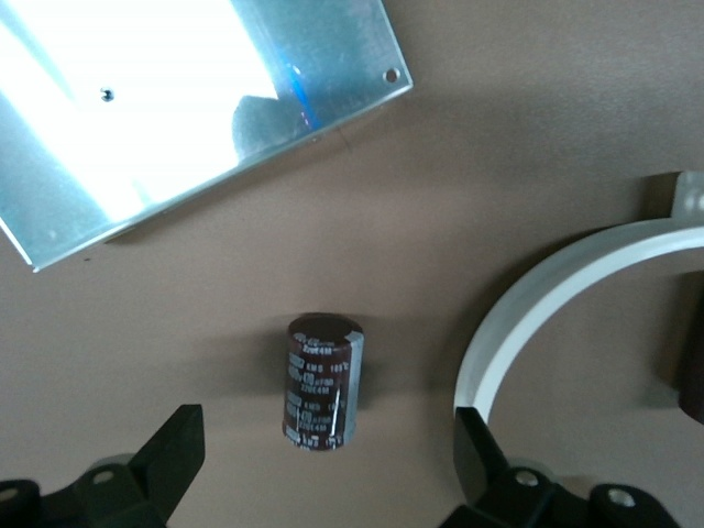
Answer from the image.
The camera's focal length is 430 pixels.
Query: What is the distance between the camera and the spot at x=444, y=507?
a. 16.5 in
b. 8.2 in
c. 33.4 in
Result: b
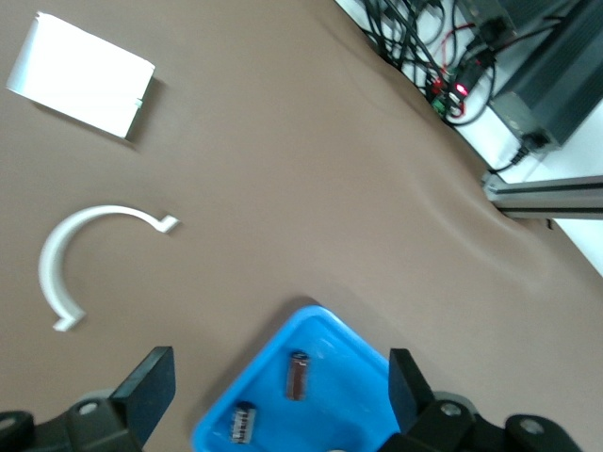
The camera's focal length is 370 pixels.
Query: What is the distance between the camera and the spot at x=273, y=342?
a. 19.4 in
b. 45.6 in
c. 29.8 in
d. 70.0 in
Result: a
